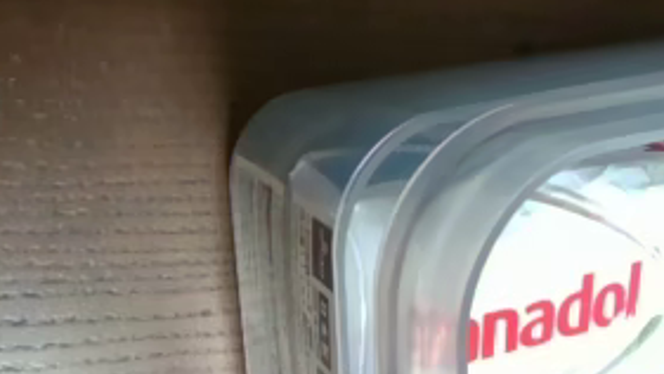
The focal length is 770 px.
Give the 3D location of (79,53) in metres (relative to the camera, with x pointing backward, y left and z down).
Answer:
(-0.154, 0.052, -0.027)

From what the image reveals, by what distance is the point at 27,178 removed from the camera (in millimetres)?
155

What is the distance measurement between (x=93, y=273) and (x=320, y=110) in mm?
60

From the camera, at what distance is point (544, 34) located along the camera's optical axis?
0.668ft

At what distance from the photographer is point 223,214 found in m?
0.175

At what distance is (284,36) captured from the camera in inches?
6.80

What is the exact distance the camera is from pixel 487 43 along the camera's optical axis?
0.645 feet

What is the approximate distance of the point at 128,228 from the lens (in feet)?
0.546

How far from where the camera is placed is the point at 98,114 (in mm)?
158

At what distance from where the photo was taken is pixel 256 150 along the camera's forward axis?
0.163 m

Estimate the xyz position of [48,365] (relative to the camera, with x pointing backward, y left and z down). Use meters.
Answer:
(-0.165, 0.062, 0.039)

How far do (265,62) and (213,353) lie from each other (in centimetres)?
6.9

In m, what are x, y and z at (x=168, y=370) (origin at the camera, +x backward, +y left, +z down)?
(-0.177, 0.038, 0.042)

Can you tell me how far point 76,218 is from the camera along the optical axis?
0.161 metres

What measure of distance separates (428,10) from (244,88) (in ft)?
0.166

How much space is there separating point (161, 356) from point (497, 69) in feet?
0.345

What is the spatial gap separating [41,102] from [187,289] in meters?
0.053
